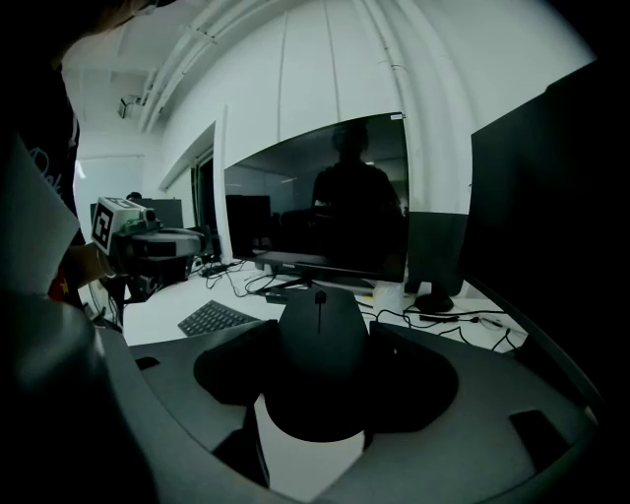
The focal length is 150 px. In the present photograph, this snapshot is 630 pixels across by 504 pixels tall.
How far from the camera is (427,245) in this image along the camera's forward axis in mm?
346

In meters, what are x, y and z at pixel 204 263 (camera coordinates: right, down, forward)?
(-0.697, 0.076, 0.753)

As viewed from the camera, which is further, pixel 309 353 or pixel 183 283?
pixel 183 283

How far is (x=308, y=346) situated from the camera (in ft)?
0.280

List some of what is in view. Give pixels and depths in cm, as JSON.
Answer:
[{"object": "dark mouse", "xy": [323, 341], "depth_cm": 8.8}]

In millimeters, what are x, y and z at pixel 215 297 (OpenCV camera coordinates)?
(-380, 169, 454)

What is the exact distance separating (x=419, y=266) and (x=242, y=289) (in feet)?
1.950

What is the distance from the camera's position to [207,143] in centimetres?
95.8

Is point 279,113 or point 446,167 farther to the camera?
point 279,113

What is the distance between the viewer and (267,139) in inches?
24.29

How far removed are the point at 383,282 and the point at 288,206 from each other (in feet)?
1.010

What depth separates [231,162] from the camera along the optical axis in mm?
745

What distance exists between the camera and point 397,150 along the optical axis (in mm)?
240

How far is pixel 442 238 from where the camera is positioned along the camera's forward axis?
323mm

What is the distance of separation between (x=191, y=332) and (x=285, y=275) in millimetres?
377

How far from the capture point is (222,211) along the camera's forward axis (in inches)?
32.69

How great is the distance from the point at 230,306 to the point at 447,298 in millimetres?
630
